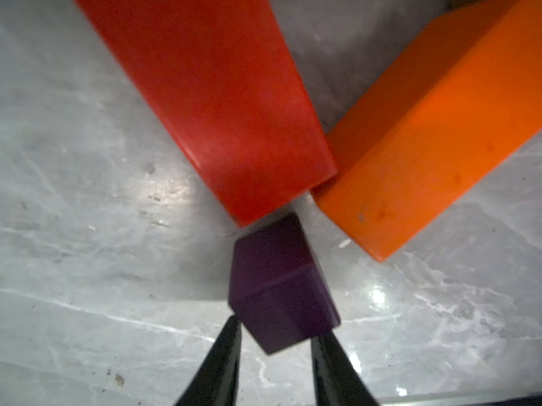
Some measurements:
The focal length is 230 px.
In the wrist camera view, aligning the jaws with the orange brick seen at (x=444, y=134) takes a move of 44 mm right and 76 mm up.
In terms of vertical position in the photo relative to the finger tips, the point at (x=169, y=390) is further down.
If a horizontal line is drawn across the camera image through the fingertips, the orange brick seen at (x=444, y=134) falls above it.
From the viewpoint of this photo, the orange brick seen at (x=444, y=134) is 57 mm away.
